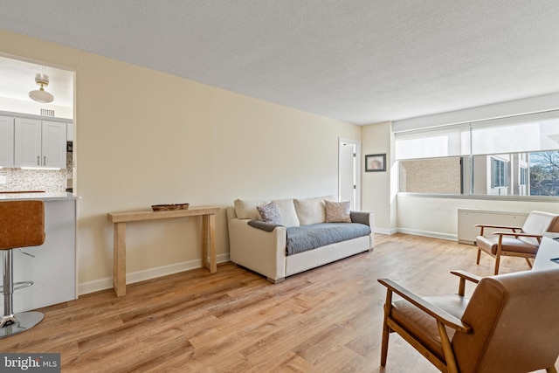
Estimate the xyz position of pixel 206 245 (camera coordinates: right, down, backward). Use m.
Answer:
(-0.98, 0.79, -3.42)

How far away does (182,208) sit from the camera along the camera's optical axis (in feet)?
10.2

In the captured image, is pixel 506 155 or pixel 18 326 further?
pixel 506 155

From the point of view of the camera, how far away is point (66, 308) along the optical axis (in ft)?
7.70

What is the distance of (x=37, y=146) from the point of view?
4.46 m

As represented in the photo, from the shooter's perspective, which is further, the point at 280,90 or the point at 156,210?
the point at 280,90

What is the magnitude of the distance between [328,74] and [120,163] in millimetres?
2751

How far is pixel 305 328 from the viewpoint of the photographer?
2037 millimetres

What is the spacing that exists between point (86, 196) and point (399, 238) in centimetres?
529

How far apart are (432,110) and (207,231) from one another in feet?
15.4

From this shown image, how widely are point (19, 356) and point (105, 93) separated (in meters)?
2.44

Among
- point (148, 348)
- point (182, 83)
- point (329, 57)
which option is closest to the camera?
point (148, 348)

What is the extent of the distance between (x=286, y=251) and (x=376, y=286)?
1.08 metres

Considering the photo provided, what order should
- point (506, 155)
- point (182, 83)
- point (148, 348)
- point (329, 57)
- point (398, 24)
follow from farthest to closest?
point (506, 155)
point (182, 83)
point (329, 57)
point (398, 24)
point (148, 348)

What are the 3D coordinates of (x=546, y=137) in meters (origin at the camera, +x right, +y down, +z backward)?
(4.33, -0.79, -4.10)

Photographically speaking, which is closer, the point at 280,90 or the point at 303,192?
the point at 280,90

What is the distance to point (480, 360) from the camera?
3.42 feet

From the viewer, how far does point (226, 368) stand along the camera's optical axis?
1599 millimetres

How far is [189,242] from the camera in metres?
3.41

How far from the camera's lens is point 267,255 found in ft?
9.91

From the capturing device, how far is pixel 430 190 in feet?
17.8

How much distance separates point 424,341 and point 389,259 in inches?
110

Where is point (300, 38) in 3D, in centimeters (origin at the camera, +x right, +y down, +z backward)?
(20, -143, -244)
